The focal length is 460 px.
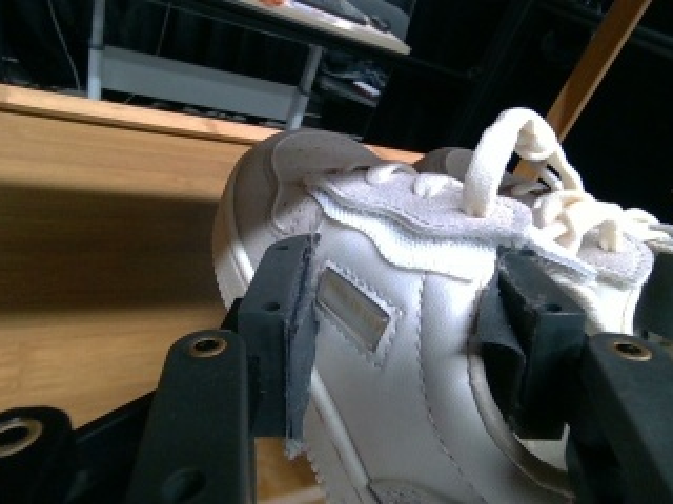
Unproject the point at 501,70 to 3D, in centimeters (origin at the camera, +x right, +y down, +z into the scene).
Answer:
(49.4, -54.3, 134.0)

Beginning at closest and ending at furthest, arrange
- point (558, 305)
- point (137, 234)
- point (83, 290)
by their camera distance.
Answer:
1. point (558, 305)
2. point (83, 290)
3. point (137, 234)

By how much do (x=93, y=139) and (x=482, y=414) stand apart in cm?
22.4

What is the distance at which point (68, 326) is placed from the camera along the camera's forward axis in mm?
141

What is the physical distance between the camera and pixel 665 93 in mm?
987

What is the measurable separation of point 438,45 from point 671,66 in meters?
0.639

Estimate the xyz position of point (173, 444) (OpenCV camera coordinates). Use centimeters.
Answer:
(-1.9, 2.3, 5.4)

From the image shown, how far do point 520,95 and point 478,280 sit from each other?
1467 mm

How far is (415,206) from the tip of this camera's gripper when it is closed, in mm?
20

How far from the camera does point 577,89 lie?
1.037 ft

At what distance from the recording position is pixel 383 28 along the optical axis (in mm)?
1409

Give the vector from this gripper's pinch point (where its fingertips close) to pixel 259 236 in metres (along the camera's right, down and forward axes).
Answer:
(-0.036, -0.012, 0.022)

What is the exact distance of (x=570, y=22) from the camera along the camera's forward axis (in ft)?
3.970

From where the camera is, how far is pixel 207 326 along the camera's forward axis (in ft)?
0.522

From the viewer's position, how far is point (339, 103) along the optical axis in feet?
6.421

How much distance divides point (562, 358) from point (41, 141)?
0.753ft

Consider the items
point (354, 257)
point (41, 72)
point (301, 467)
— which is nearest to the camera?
point (354, 257)

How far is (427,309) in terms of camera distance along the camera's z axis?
8.9 cm

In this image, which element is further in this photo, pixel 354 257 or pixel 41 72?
pixel 41 72

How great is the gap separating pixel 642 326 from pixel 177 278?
0.499ft

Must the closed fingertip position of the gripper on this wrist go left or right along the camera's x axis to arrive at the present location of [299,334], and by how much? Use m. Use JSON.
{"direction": "left", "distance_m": 0.021}

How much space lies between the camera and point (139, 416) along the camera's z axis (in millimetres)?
70

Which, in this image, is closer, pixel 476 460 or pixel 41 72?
pixel 476 460

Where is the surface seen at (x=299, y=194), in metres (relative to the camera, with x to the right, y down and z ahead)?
(-0.010, -0.016, 0.131)

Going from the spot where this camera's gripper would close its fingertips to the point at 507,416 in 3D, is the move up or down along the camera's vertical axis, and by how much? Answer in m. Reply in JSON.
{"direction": "down", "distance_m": 0.023}

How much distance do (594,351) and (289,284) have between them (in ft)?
0.172

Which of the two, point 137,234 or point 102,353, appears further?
point 137,234
